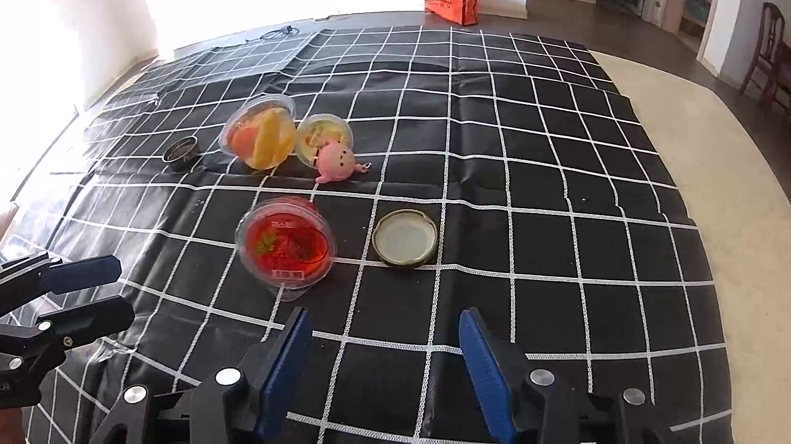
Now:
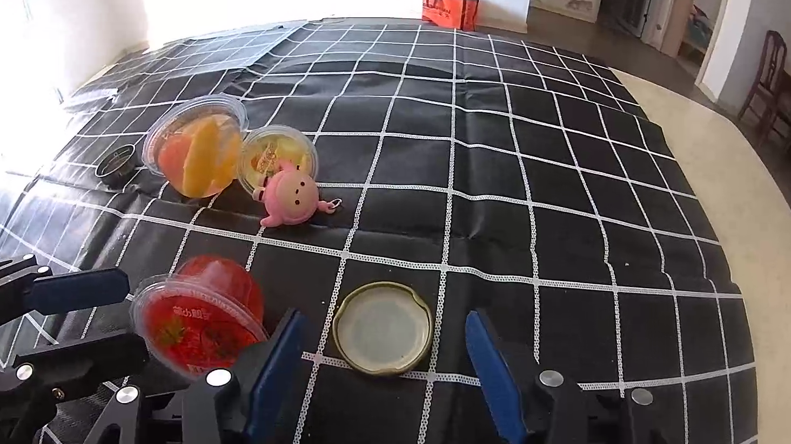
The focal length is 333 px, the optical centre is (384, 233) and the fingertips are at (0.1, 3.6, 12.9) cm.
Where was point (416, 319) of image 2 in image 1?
[427, 231]
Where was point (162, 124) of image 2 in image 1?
[234, 116]
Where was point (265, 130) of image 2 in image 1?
[313, 117]
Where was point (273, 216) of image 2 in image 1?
[325, 175]
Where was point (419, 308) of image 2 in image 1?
[428, 224]
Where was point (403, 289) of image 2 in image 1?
[417, 213]
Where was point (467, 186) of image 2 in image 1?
[460, 149]
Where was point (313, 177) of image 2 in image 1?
[350, 148]
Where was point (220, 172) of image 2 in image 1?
[280, 150]
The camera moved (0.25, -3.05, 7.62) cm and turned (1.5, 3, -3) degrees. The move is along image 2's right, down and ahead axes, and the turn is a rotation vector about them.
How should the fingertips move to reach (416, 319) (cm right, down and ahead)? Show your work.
Same point in image 1: (427, 231)
Lens distortion: small
Without the rotation = (427, 231) rotated by (-1.5, -3, 3) degrees = (409, 241)
Shift in y = 241 - 319 = -78 px
Pixels from centre = 241 - 233 = 8 px
Depth = (focal length · move down - pixels from centre · move ahead) / shift = (333 · (-3.05) - 8 · 7.62) / (-78) = (-1015.65 - 60.96) / (-78) = -1076.61 / (-78) = 13.8 cm
Right of the camera ≈ 1.4 cm
Down from the camera ≈ 3.7 cm
From the fingertips = (right, down, depth) - fingertips = (1.4, 3.7, 13.8) - (0.1, 3.6, 12.9) = (1.3, 0.1, 0.9) cm
Between the fingers? maybe
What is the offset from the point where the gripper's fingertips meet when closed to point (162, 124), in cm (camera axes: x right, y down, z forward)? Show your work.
Same point in image 1: (234, 116)
Lens distortion: too large to triangulate
Depth by eye ≈ 14.9 cm
Right of the camera ≈ -12.5 cm
Down from the camera ≈ -6.1 cm
From the fingertips = (right, down, depth) - fingertips = (-12.5, -6.1, 14.9) - (0.1, 3.6, 12.9) = (-12.6, -9.7, 2.0) cm
Between the fingers? no
